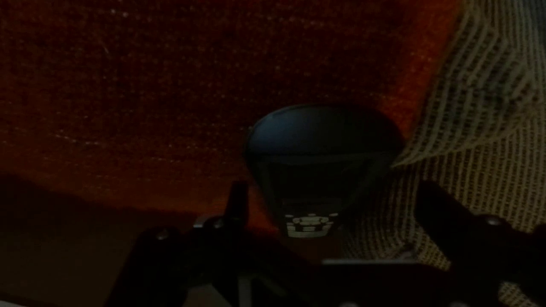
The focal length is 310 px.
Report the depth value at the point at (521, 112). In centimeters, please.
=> 13.4 centimeters
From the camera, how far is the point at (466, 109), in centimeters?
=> 14.0 centimeters
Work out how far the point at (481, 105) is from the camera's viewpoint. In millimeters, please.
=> 137 millimeters
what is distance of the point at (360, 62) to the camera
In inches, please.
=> 5.2 inches
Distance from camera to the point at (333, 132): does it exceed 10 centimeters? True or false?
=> True
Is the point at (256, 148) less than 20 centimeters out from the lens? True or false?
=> True
